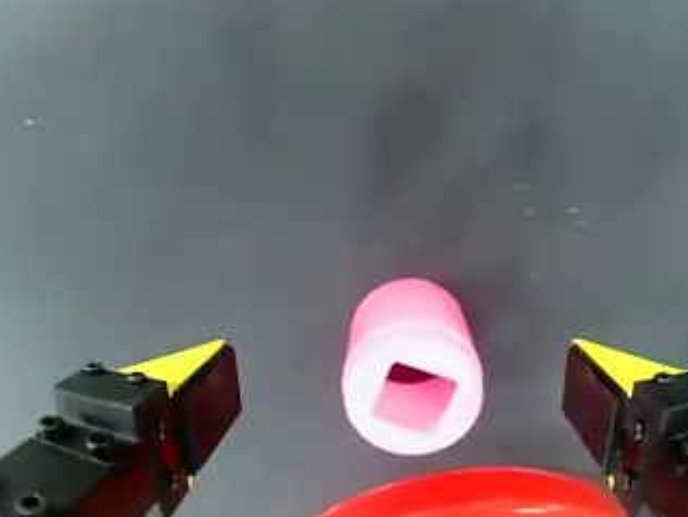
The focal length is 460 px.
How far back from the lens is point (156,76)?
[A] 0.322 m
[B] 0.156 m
[B]
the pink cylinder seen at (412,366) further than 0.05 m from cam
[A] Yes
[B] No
[A]
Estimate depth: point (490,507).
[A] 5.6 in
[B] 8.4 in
[A]
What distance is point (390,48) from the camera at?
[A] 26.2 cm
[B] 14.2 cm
[B]
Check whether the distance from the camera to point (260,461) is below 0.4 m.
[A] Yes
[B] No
[A]
